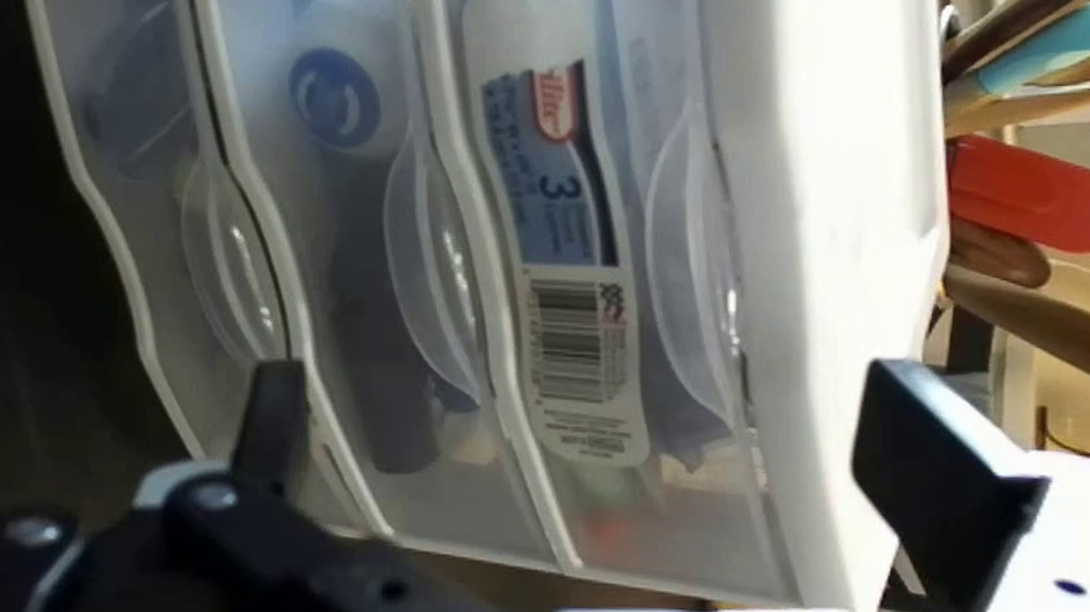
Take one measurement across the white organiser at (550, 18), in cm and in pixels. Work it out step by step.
Actual size ≈ 25.1 cm
Edge pixels: (93, 209), (943, 209)
Size in pixels = 943 - 93 = 850 px
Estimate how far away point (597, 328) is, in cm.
19.0
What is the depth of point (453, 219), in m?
0.197
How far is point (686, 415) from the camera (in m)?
0.190
